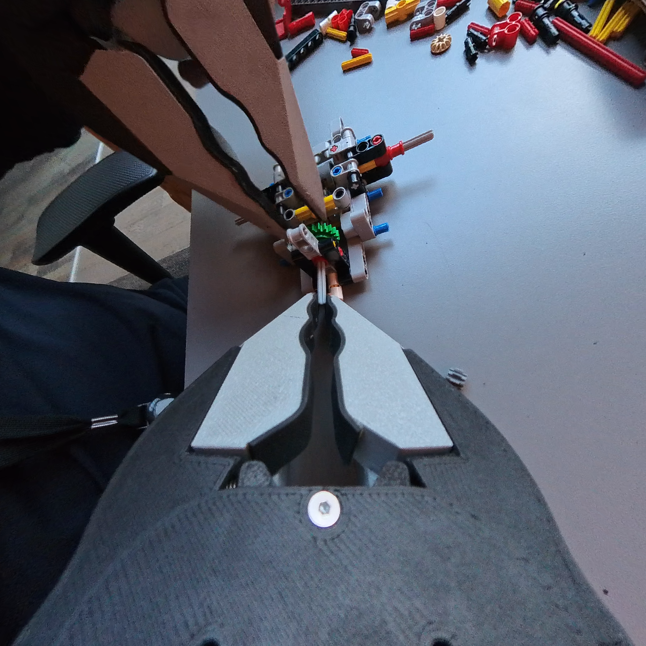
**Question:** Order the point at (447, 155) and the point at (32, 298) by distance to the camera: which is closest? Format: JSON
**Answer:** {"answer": "point at (447, 155)"}

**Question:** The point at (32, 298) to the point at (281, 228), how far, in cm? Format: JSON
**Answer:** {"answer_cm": 23.9}

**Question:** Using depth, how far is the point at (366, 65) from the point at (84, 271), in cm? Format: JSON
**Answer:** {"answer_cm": 210.1}

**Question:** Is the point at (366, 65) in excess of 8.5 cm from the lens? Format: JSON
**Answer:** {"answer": true}

